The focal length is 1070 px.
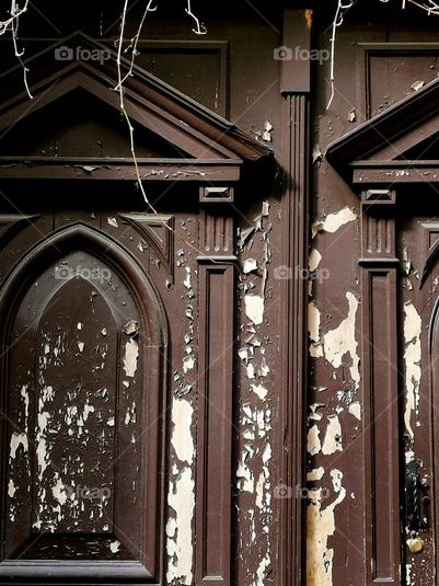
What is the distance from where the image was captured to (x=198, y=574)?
3.85m

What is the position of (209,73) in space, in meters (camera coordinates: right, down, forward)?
(-0.04, -0.82, 3.97)

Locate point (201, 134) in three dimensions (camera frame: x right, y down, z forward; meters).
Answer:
(-0.06, -0.58, 3.86)

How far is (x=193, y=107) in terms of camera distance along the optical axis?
3.84 meters

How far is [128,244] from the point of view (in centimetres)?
396

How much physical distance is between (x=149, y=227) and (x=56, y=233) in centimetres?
34

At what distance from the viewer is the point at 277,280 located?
12.8 feet

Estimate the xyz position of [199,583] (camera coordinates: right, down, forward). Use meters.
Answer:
(-0.06, 1.01, 3.84)

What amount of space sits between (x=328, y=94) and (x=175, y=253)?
0.82m

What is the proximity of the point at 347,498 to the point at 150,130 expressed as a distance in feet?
4.92

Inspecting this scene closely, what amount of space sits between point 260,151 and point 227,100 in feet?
0.85

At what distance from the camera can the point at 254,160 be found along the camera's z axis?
386 cm

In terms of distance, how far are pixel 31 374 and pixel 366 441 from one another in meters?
1.23

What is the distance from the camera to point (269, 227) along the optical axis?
12.9 feet

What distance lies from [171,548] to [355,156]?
1.55 meters

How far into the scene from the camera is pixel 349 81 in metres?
3.96

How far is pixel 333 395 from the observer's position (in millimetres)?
3903

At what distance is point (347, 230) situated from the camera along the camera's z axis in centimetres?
395
